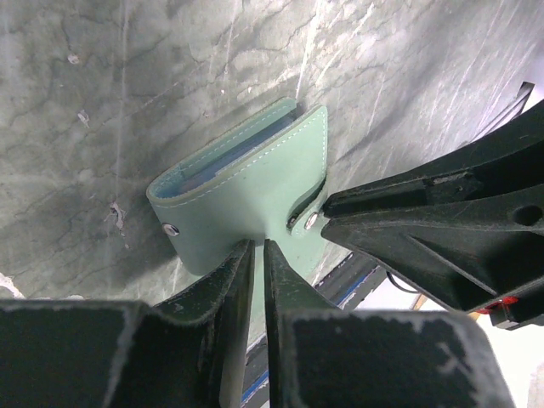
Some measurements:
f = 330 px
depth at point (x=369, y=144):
21.9 centimeters
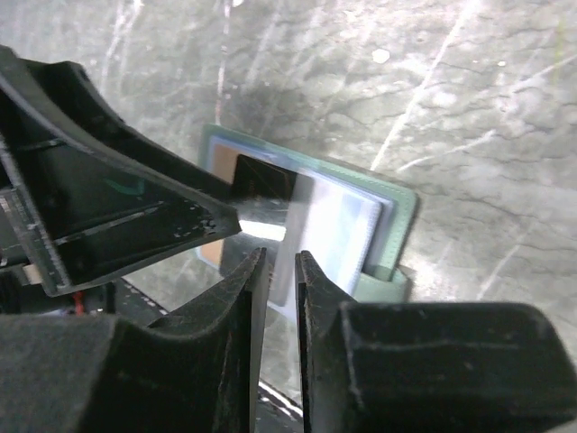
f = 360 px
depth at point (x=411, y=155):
17.4 centimeters
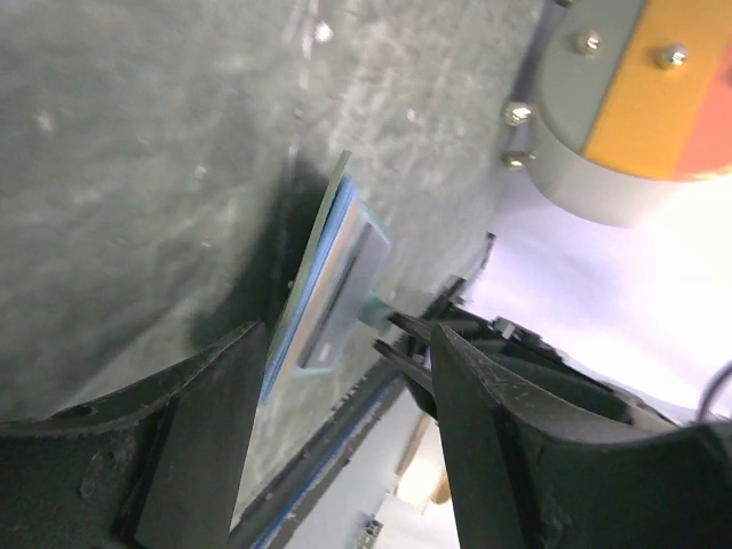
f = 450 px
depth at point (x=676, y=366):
73.1 centimeters
